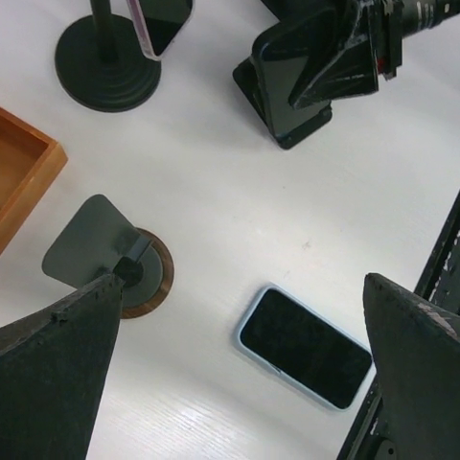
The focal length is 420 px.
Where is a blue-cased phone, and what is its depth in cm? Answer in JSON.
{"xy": [303, 347], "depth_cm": 44.2}
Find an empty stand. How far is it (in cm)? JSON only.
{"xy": [121, 261], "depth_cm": 36.8}
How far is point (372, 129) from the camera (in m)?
0.520
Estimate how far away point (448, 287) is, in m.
0.506
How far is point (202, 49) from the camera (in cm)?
48.7
